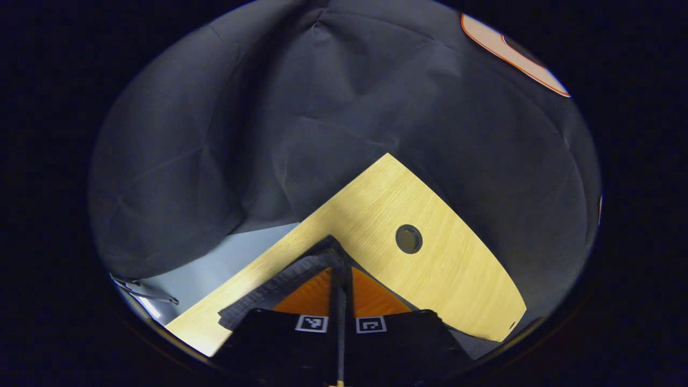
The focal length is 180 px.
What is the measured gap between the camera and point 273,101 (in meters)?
0.352

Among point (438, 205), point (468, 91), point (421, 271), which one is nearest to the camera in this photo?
point (468, 91)

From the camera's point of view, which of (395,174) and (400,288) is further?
(395,174)

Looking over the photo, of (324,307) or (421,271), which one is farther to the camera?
(421,271)

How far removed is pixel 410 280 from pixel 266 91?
55.4 centimetres

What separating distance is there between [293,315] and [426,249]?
0.296 metres

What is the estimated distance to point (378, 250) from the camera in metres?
0.265

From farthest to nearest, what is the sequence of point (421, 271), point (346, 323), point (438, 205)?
point (438, 205)
point (421, 271)
point (346, 323)

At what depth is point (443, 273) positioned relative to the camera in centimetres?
27.4

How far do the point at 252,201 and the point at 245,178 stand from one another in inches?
6.40

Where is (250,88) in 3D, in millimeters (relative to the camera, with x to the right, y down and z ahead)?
(-220, -290, 280)

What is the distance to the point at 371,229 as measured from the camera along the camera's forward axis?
0.281 m

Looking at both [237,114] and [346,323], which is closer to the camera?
[346,323]

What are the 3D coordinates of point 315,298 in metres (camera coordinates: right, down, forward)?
(-0.019, 0.076, 0.095)

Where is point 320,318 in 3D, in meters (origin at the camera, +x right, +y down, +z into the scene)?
(-0.013, 0.071, 0.068)

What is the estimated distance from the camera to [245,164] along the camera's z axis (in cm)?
48.8

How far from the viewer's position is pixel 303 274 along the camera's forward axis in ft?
0.642

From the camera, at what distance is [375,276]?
240mm

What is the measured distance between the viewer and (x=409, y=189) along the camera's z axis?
352mm

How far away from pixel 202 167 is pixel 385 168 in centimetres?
47.4

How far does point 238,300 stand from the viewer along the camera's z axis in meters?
0.159

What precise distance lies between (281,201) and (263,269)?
623 millimetres

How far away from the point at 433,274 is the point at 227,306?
35.3 cm
